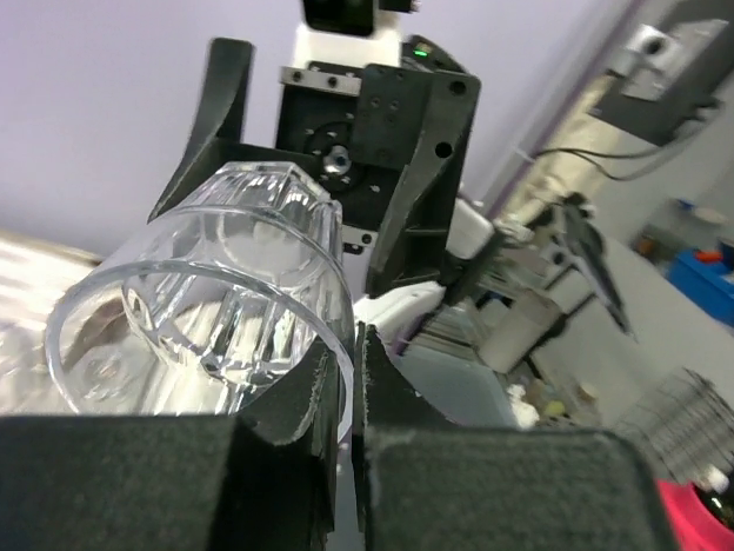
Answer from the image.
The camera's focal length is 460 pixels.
Operator: What's the camera depth reading for the spot at (678, 384)? Measure in meters.
Robot: The spot at (678, 384) sits 2.139 meters from the camera.
Operator: In this photo, does the spot at (526, 296) lie less than 2.1 meters from the point the shot was taken from? Yes or no?
Robot: Yes
Operator: I want to know how far the spot at (464, 364) is from the spot at (678, 384). Measure in meters.
Robot: The direct distance between the spot at (464, 364) and the spot at (678, 384) works out to 1.763 meters.
Operator: Is the spot at (688, 212) nearer the camera than the spot at (133, 37), or is it the reverse?
Robot: Out of the spot at (688, 212) and the spot at (133, 37), closest to the camera is the spot at (133, 37).
Operator: Tell me the distance between the camera and the spot at (81, 57). Measure in meters.
Robot: The spot at (81, 57) appears at a camera distance of 0.586 meters.
Operator: The spot at (574, 380) — depth? Measure in meters.
Robot: Seen from the camera, the spot at (574, 380) lies at a depth of 2.700 meters.
Operator: Where along the depth axis is the spot at (464, 364), counting from the camera? Measure in meters.
Robot: From the lens, the spot at (464, 364) is about 0.970 meters away.
Operator: Find the real distance, not the image one, between the spot at (133, 37) and the spot at (526, 296). Measure in meters.
Robot: The real-world distance between the spot at (133, 37) and the spot at (526, 296) is approximately 0.829 meters.
